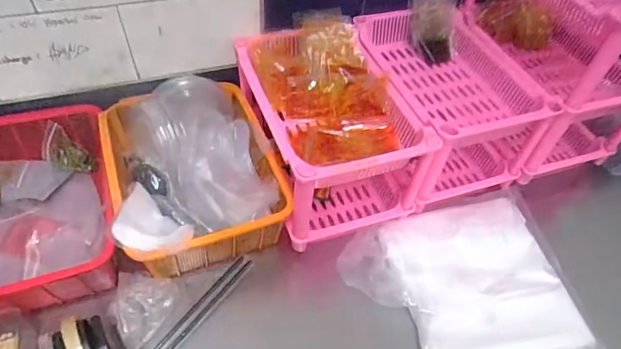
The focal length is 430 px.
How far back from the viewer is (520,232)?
0.641m

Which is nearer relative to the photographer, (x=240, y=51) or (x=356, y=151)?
(x=356, y=151)

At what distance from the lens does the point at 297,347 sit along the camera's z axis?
22.69 inches

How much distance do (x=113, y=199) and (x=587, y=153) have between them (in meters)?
0.796

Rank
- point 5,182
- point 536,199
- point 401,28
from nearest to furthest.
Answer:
point 5,182
point 401,28
point 536,199

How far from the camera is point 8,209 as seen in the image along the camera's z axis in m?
0.641

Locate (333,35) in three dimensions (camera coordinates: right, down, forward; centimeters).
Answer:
(3.6, -21.9, 67.9)

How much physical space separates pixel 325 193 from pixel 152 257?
30.9 centimetres

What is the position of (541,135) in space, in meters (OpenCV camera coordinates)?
(0.347, -0.058, 0.646)

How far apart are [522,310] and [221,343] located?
40.0cm

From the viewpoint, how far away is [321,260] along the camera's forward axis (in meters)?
0.621

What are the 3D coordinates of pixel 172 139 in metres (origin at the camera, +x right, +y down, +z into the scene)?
(-0.197, -0.050, 0.617)

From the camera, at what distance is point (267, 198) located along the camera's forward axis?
635mm

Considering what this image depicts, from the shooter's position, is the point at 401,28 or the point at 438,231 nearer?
the point at 438,231

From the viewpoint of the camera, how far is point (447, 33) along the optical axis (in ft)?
2.480

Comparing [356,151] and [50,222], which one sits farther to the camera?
[50,222]

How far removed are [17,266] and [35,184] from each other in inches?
4.93

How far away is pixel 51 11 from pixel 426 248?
598mm

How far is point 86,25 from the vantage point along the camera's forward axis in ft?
1.919

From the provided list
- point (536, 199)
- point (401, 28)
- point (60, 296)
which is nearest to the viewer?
point (60, 296)

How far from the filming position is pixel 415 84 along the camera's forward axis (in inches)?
27.61

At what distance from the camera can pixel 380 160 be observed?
52.4 cm

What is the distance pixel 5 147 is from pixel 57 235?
16.1 centimetres
